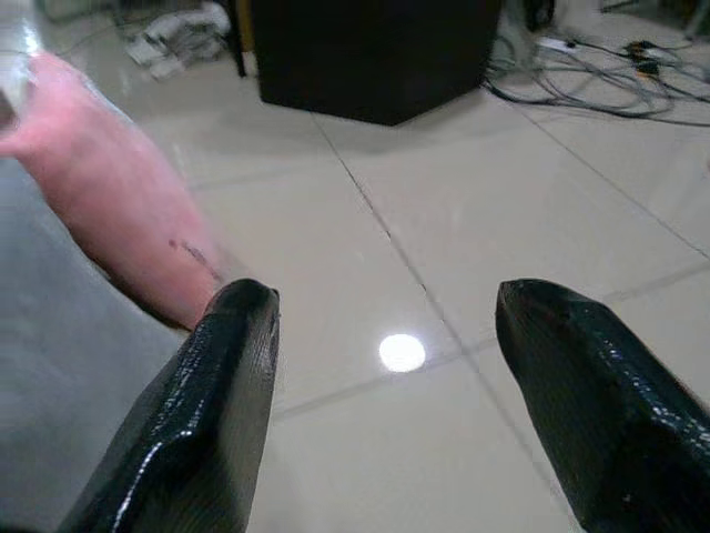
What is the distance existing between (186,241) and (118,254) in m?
0.10

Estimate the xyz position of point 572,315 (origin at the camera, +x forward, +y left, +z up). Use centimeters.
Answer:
(7.4, -3.6, -0.9)

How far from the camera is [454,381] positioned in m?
0.66

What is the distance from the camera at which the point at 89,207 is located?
48.8 cm

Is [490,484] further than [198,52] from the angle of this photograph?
No

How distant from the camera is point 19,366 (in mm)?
322

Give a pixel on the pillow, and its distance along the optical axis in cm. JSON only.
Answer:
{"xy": [112, 189], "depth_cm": 51.1}

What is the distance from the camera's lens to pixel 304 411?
0.62m

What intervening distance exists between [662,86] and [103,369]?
1.53 metres

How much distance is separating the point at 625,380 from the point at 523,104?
1.28 meters

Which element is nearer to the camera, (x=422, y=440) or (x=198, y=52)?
(x=422, y=440)

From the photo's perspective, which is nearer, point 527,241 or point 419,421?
point 419,421

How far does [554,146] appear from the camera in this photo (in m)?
1.05

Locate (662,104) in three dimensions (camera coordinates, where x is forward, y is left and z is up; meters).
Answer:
(1.202, -0.827, 0.426)

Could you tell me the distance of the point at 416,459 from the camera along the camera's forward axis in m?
0.58

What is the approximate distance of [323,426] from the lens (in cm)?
60.3

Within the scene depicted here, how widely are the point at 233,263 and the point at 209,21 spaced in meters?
0.88

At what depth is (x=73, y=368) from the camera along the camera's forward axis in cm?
36.2
